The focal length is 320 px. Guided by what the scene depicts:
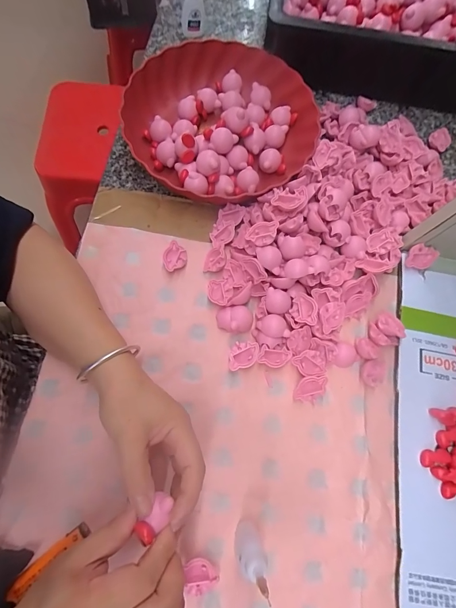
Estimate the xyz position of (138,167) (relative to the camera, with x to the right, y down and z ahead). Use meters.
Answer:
(-0.119, -0.179, 0.420)

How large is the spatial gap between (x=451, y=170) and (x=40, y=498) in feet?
2.085

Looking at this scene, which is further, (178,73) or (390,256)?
(178,73)

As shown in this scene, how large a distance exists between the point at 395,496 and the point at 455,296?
23.0cm

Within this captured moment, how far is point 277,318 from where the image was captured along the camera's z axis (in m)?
0.355

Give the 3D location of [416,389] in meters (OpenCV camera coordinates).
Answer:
(0.199, 0.091, 0.358)

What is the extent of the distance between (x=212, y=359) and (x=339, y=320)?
0.143 metres

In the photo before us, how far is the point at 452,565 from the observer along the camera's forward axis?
314mm

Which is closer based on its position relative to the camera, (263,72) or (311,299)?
(311,299)

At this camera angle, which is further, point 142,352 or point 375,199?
point 375,199

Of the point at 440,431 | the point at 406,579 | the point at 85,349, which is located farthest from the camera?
the point at 440,431

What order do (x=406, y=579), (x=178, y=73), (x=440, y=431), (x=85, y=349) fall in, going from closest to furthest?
1. (x=85, y=349)
2. (x=406, y=579)
3. (x=440, y=431)
4. (x=178, y=73)

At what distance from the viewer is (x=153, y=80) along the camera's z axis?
430 millimetres

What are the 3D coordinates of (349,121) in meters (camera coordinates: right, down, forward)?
(0.162, -0.245, 0.451)

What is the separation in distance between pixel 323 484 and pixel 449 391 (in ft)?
0.554

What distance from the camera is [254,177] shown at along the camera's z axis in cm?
40.5

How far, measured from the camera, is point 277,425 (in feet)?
1.123

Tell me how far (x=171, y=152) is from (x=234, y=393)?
0.303 metres

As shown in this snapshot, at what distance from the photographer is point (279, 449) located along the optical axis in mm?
335

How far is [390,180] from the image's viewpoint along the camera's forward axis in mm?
418

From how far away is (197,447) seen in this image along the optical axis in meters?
0.250

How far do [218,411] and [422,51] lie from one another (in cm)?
51.8

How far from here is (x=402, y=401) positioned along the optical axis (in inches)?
13.85
